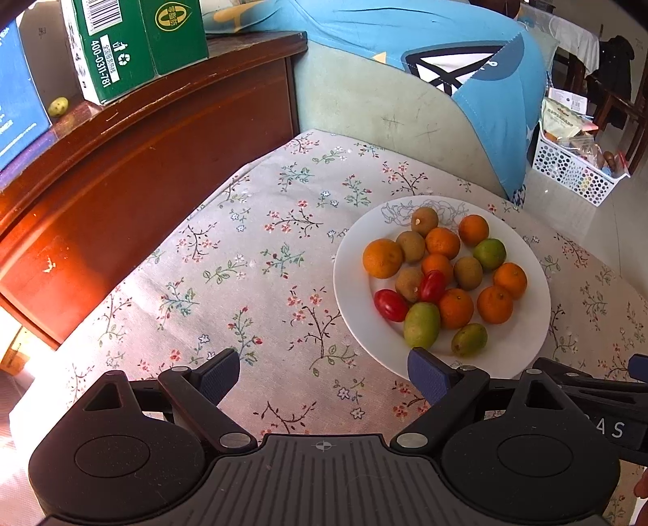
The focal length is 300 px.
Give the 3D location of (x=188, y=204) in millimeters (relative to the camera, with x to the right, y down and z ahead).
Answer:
(-162, -90, 328)

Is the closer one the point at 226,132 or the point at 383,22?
the point at 383,22

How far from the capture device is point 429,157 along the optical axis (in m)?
0.344

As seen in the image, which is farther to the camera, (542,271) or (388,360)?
(542,271)

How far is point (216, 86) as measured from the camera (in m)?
0.267

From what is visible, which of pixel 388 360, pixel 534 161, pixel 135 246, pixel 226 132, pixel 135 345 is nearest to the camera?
pixel 388 360

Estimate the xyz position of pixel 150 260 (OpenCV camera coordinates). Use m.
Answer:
(-0.191, -0.021, 0.291)

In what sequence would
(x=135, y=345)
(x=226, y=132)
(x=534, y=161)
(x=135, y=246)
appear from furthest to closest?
1. (x=534, y=161)
2. (x=226, y=132)
3. (x=135, y=246)
4. (x=135, y=345)

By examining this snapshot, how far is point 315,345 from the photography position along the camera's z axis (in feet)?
0.771

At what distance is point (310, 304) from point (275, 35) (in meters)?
0.340

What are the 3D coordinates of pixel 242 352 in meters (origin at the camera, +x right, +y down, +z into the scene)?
(-0.066, 0.059, 0.233)

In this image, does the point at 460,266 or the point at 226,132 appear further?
the point at 226,132

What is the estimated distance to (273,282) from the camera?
27.2 cm

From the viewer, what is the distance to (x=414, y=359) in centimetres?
13.0

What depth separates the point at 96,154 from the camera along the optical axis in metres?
0.198

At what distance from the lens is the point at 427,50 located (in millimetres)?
241

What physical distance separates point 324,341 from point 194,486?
194 mm

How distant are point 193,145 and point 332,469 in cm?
33.8

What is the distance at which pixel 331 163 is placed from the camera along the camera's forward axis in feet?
1.197

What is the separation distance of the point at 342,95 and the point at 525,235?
290mm

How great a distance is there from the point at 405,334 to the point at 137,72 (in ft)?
1.026

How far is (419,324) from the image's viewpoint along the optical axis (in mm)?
207

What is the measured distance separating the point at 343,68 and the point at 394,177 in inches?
6.34
